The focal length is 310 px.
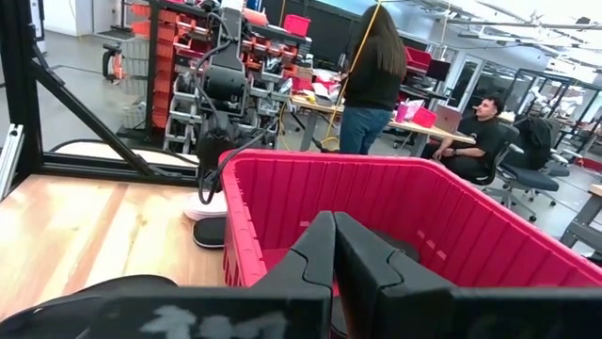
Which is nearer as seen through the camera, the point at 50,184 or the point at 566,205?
the point at 50,184

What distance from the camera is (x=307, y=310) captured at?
1.34 inches

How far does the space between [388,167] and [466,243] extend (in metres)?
0.19

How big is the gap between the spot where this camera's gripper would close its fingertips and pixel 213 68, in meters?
0.47

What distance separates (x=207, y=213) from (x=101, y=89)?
142.71 inches

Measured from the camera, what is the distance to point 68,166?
64.2cm

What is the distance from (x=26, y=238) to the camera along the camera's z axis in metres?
0.47

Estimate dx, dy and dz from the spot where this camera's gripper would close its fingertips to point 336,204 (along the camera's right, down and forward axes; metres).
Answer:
(0.055, 0.046, 0.478)

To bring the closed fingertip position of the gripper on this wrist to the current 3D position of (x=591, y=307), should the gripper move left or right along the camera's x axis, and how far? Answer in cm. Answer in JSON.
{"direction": "right", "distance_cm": 2.2}

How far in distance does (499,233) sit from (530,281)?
77mm

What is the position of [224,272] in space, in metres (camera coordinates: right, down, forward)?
(-0.135, 0.175, 0.521)

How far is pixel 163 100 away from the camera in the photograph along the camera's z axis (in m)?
2.42

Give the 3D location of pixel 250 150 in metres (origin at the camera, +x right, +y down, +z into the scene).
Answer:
(-0.086, -0.035, 0.501)

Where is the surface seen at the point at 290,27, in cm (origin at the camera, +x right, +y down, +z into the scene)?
(-9.2, -107.5, 225.9)

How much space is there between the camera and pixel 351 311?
3.13 inches

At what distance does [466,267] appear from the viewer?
531mm

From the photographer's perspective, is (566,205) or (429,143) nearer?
(429,143)

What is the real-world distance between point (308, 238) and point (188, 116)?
2.13m

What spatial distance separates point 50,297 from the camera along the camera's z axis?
40.2cm

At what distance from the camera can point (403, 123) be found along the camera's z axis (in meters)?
2.54

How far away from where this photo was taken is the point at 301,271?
2.44 inches

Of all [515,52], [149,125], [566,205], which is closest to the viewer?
[149,125]

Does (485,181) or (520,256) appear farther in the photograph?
(485,181)

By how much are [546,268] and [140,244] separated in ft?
2.07

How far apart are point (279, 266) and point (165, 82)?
2638 mm

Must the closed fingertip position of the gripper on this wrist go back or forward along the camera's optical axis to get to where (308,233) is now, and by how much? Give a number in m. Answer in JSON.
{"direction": "back", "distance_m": 0.025}

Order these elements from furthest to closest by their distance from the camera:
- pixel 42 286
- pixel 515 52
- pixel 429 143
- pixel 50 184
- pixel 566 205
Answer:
pixel 515 52
pixel 566 205
pixel 429 143
pixel 50 184
pixel 42 286
